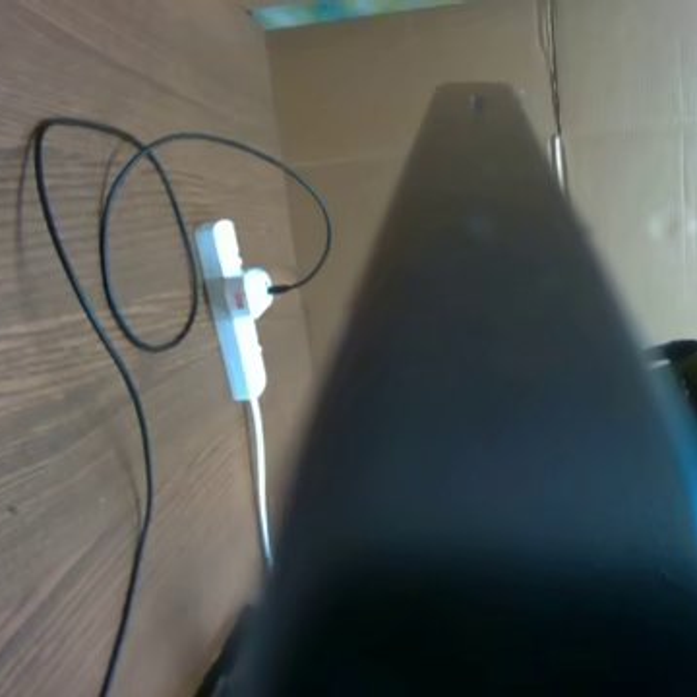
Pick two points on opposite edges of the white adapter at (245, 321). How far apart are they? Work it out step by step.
Actual size ≈ 20.7 cm
Edge pixels: (223, 219), (261, 391)
Apparent size = √((261 - 223)² + (391 - 219)²) = 176 px
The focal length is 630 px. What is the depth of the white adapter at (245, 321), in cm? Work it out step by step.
Depth = focal length × actual size / apparent size = 630 × 20.7 / 176 = 74.1 cm
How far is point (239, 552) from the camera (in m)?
0.709
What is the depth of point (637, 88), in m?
0.961
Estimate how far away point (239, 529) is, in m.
0.715
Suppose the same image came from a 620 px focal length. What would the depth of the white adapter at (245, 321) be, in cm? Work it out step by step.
Depth = focal length × actual size / apparent size = 620 × 20.7 / 176 = 72.9 cm
